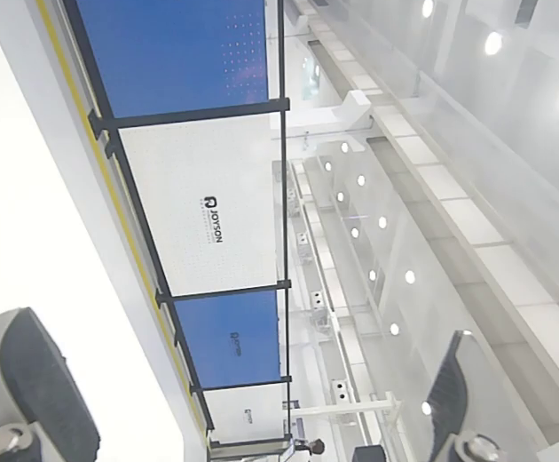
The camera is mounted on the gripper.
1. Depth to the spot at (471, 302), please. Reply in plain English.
Somewhere near 4.18 m.
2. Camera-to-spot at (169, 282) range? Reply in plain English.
2.06 m.
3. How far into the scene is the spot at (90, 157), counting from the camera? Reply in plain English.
1.83 m, roughly.
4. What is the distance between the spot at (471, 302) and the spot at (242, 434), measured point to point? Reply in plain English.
Around 2.72 m.
